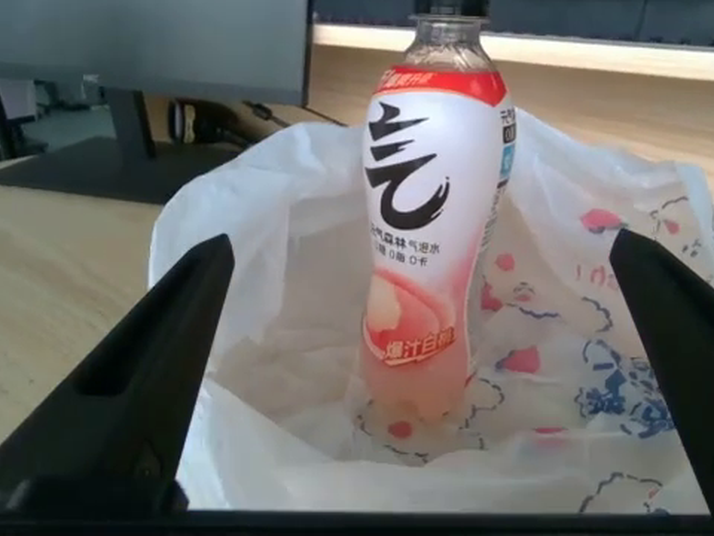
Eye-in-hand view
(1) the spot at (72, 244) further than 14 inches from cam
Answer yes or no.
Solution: yes
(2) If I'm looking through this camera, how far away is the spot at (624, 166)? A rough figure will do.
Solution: 11 inches
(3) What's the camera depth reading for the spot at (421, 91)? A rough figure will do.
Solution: 7 inches
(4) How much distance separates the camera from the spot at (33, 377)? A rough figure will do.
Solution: 12 inches
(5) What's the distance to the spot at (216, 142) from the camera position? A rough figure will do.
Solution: 29 inches
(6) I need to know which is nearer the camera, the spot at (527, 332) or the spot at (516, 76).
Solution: the spot at (527, 332)
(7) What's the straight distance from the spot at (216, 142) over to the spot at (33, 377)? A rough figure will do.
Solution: 20 inches
